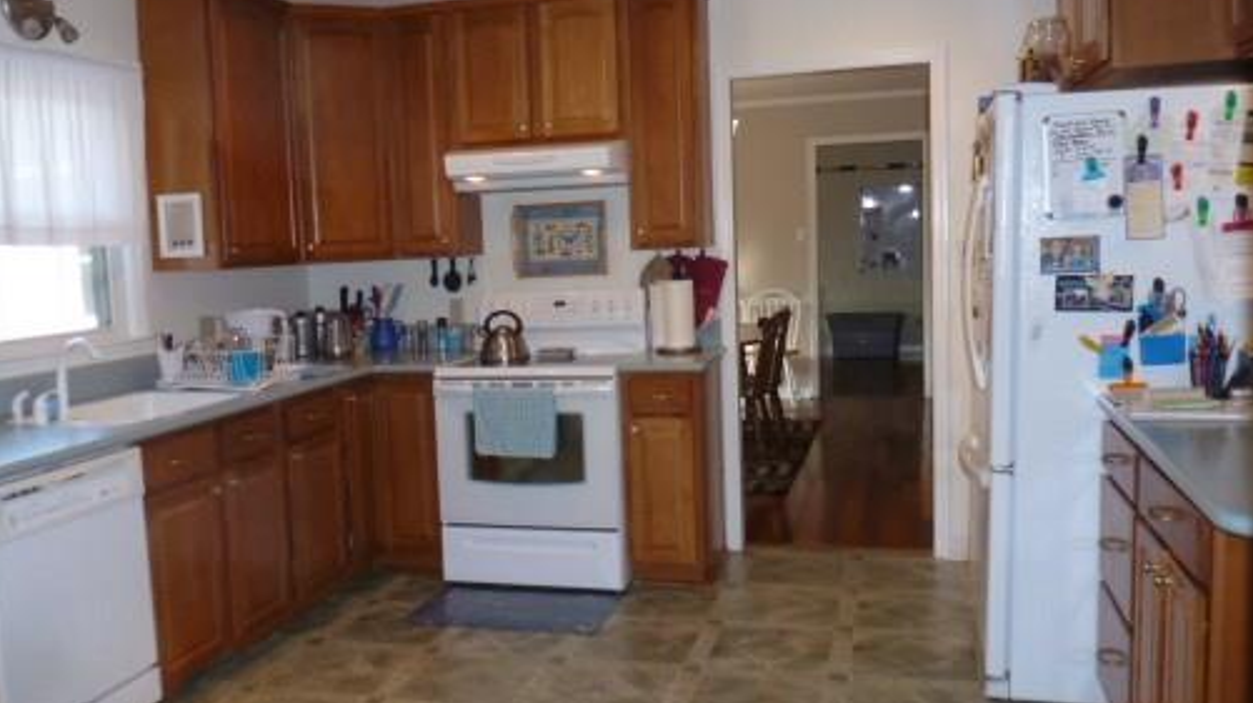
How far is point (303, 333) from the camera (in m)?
4.915
